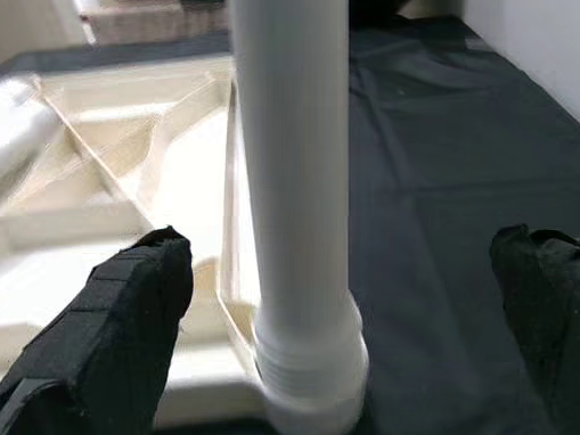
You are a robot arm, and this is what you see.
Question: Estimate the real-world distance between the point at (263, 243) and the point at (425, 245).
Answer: approx. 18.8 cm

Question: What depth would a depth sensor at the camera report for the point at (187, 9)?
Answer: approx. 111.8 cm

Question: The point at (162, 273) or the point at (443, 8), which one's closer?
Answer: the point at (162, 273)

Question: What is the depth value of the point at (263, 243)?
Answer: approx. 15.7 cm

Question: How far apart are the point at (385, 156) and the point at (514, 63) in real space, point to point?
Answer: approx. 31.1 cm

